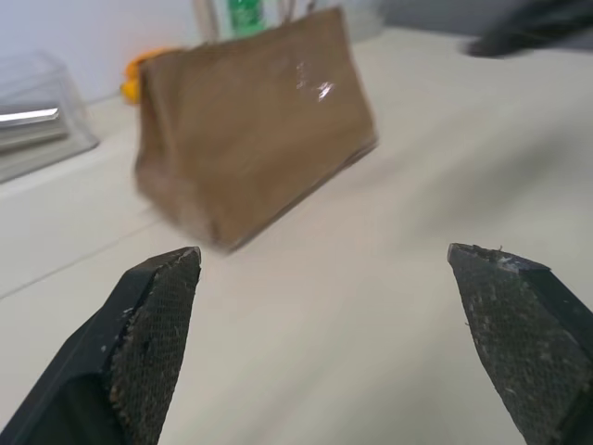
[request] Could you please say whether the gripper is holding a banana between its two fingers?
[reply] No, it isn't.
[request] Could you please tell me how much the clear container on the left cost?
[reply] I can't tell from the photo.
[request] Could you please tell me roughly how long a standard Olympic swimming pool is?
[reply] About 50 metres.
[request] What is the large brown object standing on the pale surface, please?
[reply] A bag, seemingly paper.
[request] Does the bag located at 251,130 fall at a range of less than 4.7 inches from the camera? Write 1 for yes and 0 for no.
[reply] 0
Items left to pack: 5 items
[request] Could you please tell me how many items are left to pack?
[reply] 5 items
